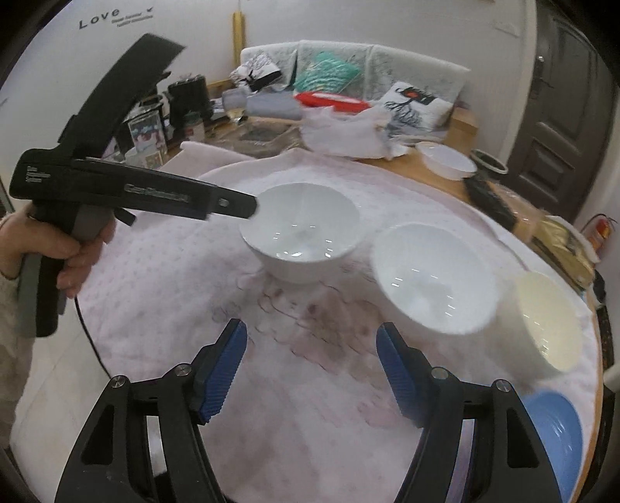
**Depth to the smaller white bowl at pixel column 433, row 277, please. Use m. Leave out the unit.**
0.220

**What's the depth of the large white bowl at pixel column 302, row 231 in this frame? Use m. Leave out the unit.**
0.282

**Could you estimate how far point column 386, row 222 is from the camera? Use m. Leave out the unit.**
0.302

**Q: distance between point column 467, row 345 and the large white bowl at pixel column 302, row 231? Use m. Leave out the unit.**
0.223

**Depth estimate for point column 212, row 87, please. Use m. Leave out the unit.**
1.499

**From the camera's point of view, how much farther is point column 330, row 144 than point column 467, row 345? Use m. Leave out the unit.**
0.198

